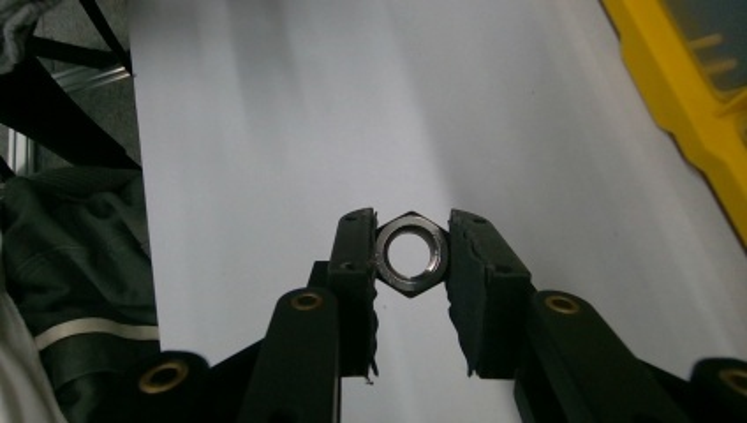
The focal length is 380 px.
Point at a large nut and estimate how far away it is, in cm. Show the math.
Pixel: (411, 224)
Opposite edges: (379, 233), (442, 275)
Size in the image = sqrt((442 - 379)^2 + (275 - 233)^2) = 76 px
Actual size ≈ 1.9 cm
Depth = focal length * actual size / size in the image = 380 * 1.9 / 76 = 9.5 cm
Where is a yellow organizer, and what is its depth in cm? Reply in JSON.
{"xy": [698, 110], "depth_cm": 18.6}
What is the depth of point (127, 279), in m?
0.327
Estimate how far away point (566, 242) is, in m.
0.201
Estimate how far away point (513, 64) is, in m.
0.238
